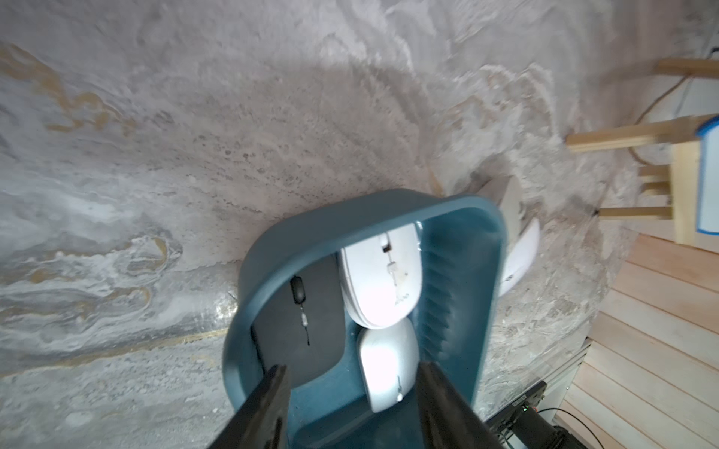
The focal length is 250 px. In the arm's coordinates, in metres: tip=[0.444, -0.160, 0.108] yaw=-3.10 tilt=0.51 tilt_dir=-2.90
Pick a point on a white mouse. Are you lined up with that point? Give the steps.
White mouse: pixel (380, 264)
Where the gripper would land: (301, 286)
Gap right in the image ≈ 0.052 m
Gap up in the image ≈ 0.002 m
Image right, in the arm's axes = (cos(yaw), sin(yaw)) = (cos(-3.10), sin(-3.10)) = (-0.999, -0.042)
Image up, in the arm's axes = (-sin(yaw), cos(yaw)) = (0.042, -0.999)
Move = gap right * image right + gap up * image up = 0.052 * (-0.999, -0.042) + 0.002 * (0.042, -0.999) = (-0.052, -0.004) m
New position = tip + move = (0.444, -0.160) + (-0.052, -0.004) = (0.392, -0.164) m
Length of the move = sqrt((-0.052)^2 + (-0.004)^2) = 0.052 m
Lined up (within 0.02 m)? 0.052 >= 0.02, so no
